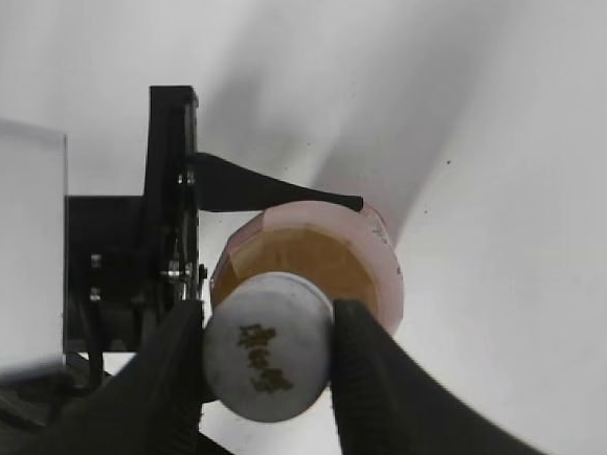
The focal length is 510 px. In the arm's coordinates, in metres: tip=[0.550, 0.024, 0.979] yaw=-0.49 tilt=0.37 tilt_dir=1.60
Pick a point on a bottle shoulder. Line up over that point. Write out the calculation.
Bottle shoulder: pixel (356, 257)
Spot straight below the gripper: (270, 339)
Offset right in the image ~ 0.019 m
Offset up in the image ~ 0.015 m
Image right, in the arm's axes = (cos(yaw), sin(yaw)) = (cos(-0.49), sin(-0.49)) = (0.882, -0.471)
Image up, in the arm's axes = (-sin(yaw), cos(yaw)) = (0.471, 0.882)
Move = offset right * image right + offset up * image up = 0.019 * (0.882, -0.471) + 0.015 * (0.471, 0.882) = (0.024, 0.004) m
Target = tip + move = (0.550, 0.024) + (0.024, 0.004) = (0.574, 0.028) m
Length of the move = sqrt(0.024**2 + 0.004**2) = 0.024 m
Lined up to begin with (within 0.02 m)? 0.024 >= 0.02, so no
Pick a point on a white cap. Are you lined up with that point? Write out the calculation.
White cap: pixel (268, 347)
Spot straight below the gripper: (270, 339)
Offset right in the image ~ 0.003 m
Offset up in the image ~ 0.004 m
Image right, in the arm's axes = (cos(yaw), sin(yaw)) = (cos(-0.49), sin(-0.49)) = (0.882, -0.471)
Image up, in the arm's axes = (-sin(yaw), cos(yaw)) = (0.471, 0.882)
Move = offset right * image right + offset up * image up = 0.003 * (0.882, -0.471) + 0.004 * (0.471, 0.882) = (0.005, 0.002) m
Target = tip + move = (0.550, 0.024) + (0.005, 0.002) = (0.555, 0.026) m
Length of the move = sqrt(0.005**2 + 0.002**2) = 0.005 m
Lined up (within 0.02 m)? 0.005 < 0.02, so yes
